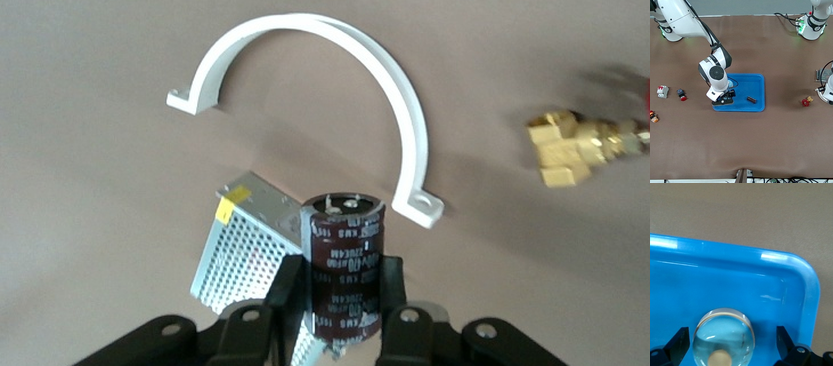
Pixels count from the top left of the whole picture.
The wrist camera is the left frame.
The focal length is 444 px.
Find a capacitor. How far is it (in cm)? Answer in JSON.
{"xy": [346, 262], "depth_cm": 14.4}
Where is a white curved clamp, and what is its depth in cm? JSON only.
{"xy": [383, 68], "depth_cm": 24.2}
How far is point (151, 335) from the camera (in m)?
0.11
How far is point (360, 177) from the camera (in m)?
0.30
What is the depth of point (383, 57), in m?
0.25
